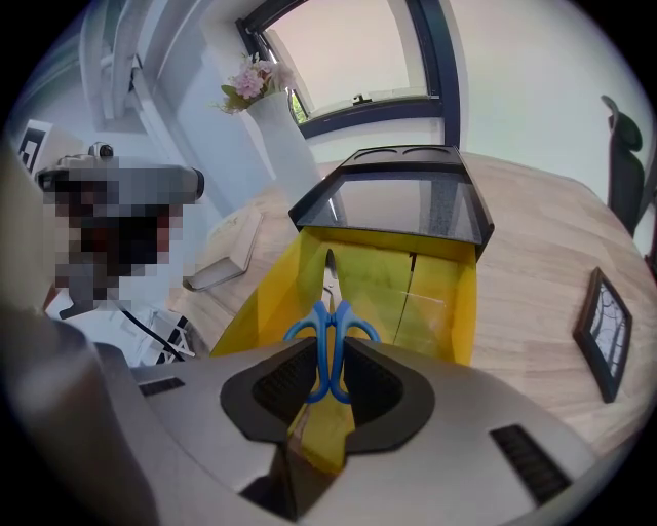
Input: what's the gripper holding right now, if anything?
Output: It's holding a pair of scissors with blue handles.
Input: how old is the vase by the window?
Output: Can't tell the vase's age from a photo.
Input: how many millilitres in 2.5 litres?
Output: 2500 ml
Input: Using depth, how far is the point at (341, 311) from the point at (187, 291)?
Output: 404 millimetres
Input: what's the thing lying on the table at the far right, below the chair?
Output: a dark picture frame
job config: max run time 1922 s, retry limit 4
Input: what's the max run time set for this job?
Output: Max run time is set to 1922 s.
